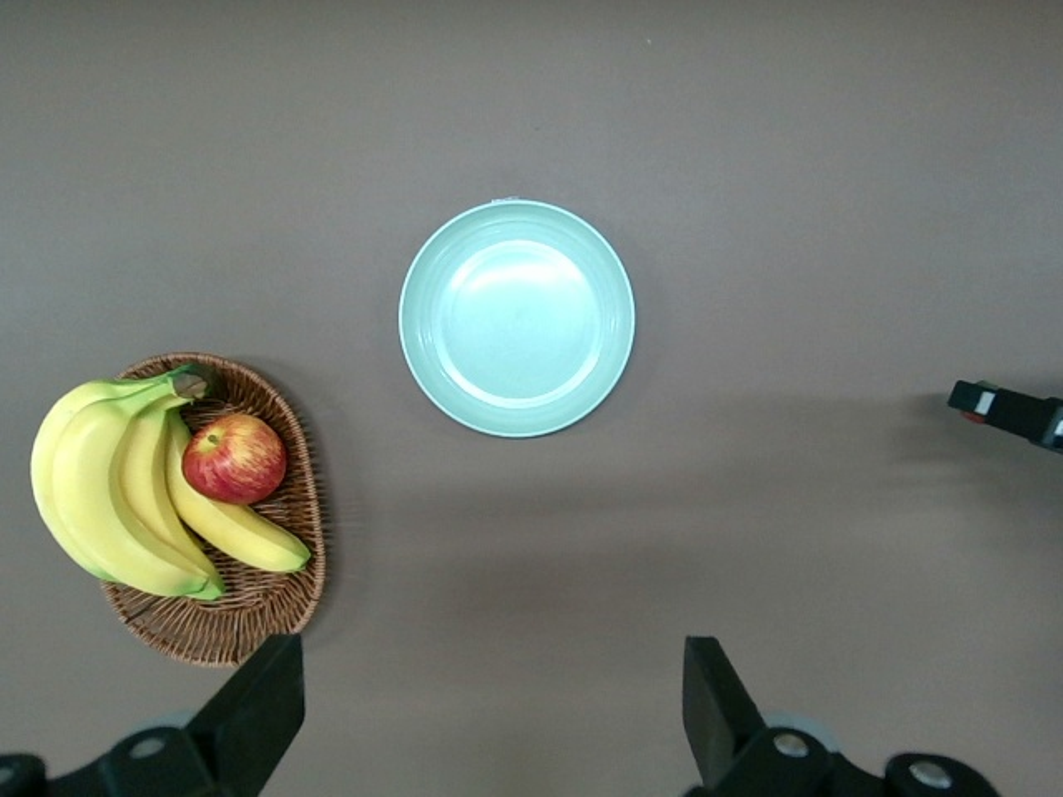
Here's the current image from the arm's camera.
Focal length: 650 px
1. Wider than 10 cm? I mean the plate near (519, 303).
yes
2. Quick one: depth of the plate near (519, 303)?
Approximately 55.8 cm.
